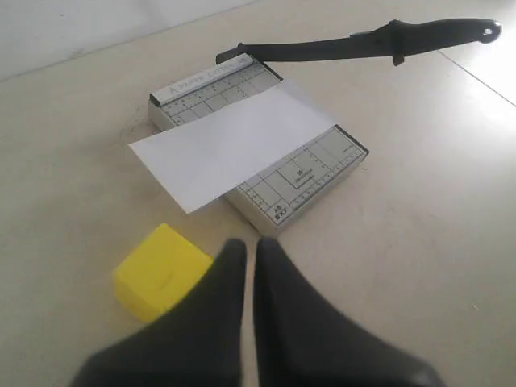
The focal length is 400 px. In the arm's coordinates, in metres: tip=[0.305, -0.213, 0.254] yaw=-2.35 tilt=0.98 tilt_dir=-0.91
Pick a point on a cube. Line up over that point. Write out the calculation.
Cube: at (157, 271)
Where the gripper would land: below the image
Offset right in the image ≈ -0.043 m
Offset up in the image ≈ 0.085 m
Image right, in the arm's axes = (cos(yaw), sin(yaw)) = (cos(-2.35), sin(-2.35)) = (-0.703, -0.711)
Image up, in the arm's axes = (-sin(yaw), cos(yaw)) = (0.711, -0.703)
Move = offset right × image right + offset up × image up = -0.043 × (-0.703, -0.711) + 0.085 × (0.711, -0.703) = (0.091, -0.029) m
Goal = tip + move = (0.305, -0.213) + (0.091, -0.029) = (0.396, -0.242) m
Length of the move = √(0.091² + (-0.029)²) = 0.096 m
Lined up before moving (within 0.02 m)? 0.096 ≥ 0.02, so no
